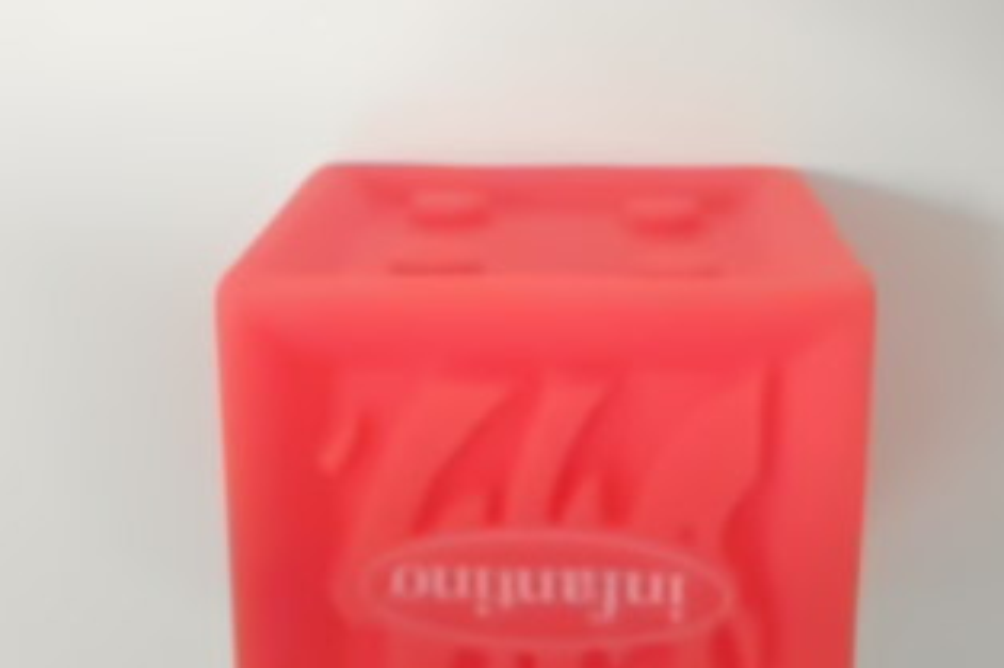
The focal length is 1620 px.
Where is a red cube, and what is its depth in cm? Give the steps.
Location: (545, 413)
Edge pixels: (231, 509), (861, 509)
Size in pixels = 861 − 231 = 630 px
True size ≈ 5.3 cm
Distance = focal length × true size / size in pixels = 1620 × 5.3 / 630 = 13.6 cm
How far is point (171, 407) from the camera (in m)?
0.185
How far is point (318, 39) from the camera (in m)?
0.173
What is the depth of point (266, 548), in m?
0.135
